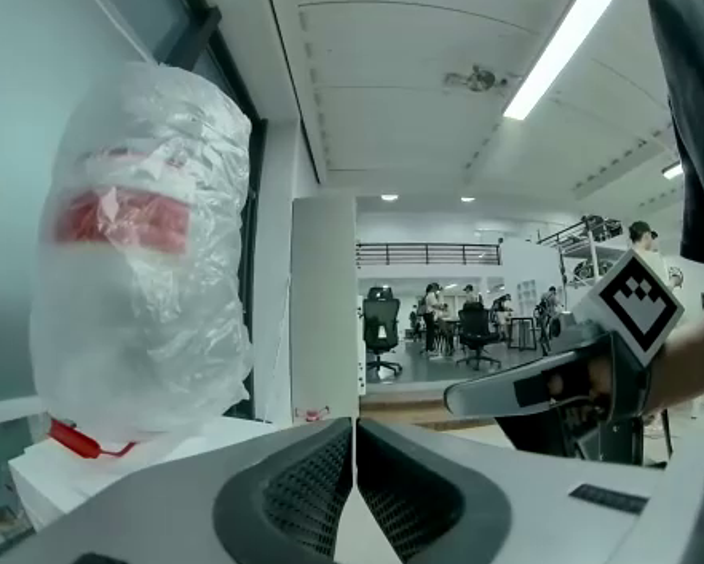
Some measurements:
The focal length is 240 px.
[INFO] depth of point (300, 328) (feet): 4.9
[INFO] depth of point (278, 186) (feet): 5.6
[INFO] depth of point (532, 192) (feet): 10.3
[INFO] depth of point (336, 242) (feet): 5.3
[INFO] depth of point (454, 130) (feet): 7.5
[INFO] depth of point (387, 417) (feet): 7.2
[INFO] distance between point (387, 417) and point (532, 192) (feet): 12.5
